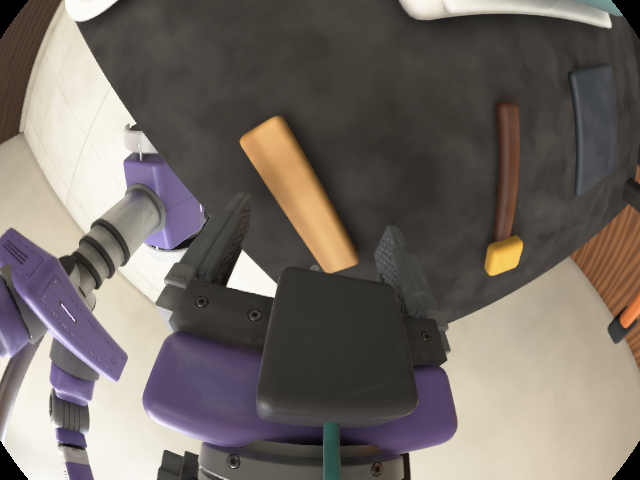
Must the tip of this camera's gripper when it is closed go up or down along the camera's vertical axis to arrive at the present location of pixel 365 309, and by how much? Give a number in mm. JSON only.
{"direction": "down", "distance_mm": 26}

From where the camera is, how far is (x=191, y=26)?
0.085 m

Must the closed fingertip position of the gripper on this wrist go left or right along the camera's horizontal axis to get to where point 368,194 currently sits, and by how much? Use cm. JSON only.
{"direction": "right", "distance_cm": 3.7}

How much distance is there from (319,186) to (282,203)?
2.8 centimetres

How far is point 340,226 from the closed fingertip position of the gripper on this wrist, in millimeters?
18

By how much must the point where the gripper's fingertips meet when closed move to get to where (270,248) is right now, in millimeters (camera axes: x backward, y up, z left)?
(-37, -17, 41)

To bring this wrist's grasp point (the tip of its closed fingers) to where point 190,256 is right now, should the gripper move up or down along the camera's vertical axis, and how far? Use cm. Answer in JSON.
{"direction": "down", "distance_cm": 1.7}

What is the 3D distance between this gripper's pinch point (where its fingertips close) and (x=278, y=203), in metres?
0.036

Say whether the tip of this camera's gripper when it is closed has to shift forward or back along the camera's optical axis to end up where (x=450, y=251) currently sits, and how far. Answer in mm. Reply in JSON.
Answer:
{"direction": "forward", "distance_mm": 33}

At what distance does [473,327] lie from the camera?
1.106 metres

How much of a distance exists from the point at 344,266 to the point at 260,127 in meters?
0.123

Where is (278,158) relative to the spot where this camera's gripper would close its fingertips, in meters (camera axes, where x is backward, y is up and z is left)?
(0.025, 0.040, 0.024)

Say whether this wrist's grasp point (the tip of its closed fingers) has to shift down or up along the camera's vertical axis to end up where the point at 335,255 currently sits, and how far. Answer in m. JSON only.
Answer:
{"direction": "down", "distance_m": 0.022}

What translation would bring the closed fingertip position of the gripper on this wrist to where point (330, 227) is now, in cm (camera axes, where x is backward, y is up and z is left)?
(-0.5, -0.1, -0.9)

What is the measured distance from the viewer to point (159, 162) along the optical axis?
0.540 meters

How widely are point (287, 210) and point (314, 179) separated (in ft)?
0.096

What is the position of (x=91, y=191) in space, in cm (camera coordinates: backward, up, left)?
(-95.0, 32.6, 153.5)

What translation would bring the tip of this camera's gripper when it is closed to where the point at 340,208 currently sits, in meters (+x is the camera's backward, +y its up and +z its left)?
(-0.011, 0.014, -0.017)

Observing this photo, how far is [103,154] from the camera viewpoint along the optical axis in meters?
0.816

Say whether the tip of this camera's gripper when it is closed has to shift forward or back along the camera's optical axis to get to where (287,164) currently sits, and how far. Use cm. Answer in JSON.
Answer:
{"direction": "back", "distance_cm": 2.2}
